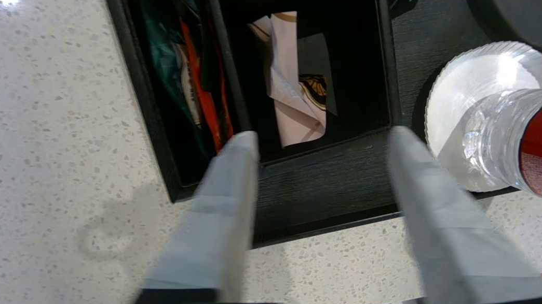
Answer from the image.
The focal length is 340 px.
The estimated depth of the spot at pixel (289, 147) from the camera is 165 mm.
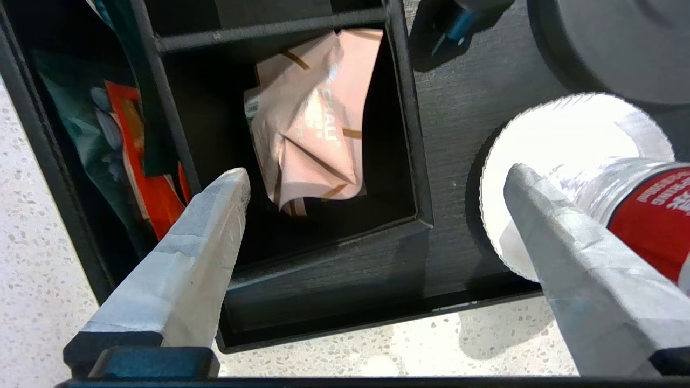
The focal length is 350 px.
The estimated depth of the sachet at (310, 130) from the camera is 125 mm.
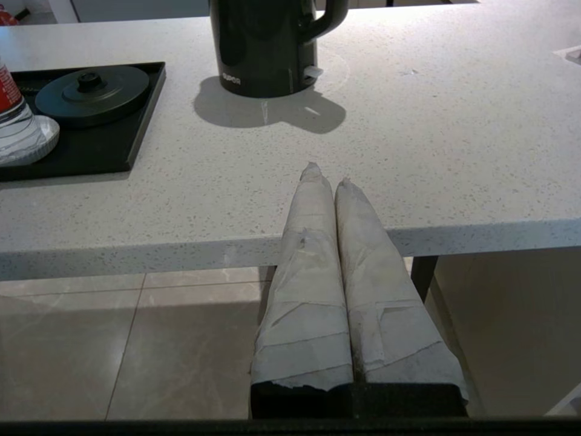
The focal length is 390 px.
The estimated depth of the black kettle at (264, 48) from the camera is 431 mm.
